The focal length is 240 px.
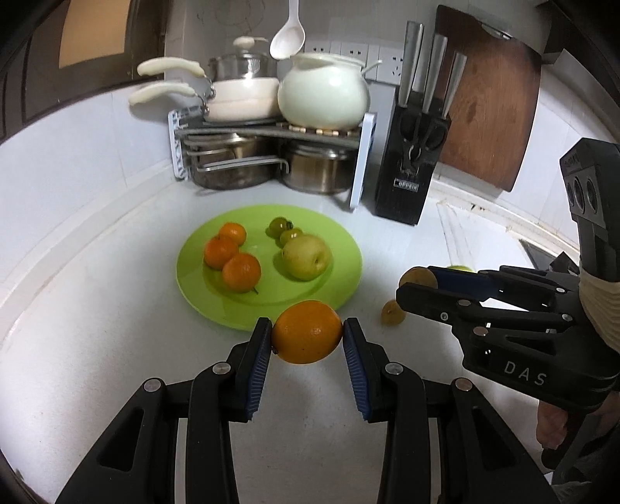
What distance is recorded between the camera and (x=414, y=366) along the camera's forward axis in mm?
198

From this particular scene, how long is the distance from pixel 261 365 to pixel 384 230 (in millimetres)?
330

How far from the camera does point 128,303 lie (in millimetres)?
220

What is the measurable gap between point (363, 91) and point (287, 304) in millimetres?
331

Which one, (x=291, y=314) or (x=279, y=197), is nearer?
(x=291, y=314)

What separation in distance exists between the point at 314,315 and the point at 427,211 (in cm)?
43.6

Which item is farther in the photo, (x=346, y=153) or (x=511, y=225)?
(x=511, y=225)

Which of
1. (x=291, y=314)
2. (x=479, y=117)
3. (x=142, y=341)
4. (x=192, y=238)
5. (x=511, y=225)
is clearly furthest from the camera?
(x=511, y=225)

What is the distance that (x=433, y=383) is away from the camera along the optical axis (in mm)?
71

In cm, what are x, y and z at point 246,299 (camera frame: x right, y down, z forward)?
(-6.2, 3.8, 23.8)

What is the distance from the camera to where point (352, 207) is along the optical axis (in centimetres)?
41.8

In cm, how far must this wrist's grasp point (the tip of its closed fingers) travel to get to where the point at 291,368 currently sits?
8.6

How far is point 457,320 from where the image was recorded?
0.099 m

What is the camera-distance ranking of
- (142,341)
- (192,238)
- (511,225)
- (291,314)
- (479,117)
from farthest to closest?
(511,225)
(479,117)
(192,238)
(142,341)
(291,314)

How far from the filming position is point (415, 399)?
6.0cm

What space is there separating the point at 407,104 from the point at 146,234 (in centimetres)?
44.5

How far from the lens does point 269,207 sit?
0.357 metres

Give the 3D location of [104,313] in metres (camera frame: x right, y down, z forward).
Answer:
(-0.241, 0.060, 0.202)

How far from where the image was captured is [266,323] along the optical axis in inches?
4.38

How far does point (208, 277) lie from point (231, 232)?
6.6 cm

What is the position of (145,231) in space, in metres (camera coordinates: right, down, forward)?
(-0.268, -0.052, 0.327)

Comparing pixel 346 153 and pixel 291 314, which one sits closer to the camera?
pixel 291 314

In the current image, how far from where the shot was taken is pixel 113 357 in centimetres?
16.8

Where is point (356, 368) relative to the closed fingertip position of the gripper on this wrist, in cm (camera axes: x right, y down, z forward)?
(2.0, 0.9, -4.0)

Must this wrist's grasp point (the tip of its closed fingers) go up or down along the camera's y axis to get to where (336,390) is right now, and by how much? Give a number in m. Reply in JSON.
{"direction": "down", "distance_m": 0.073}

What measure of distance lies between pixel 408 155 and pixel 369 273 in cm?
20.2

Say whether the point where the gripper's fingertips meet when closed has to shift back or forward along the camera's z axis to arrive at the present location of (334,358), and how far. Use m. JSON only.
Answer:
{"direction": "forward", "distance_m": 0.073}
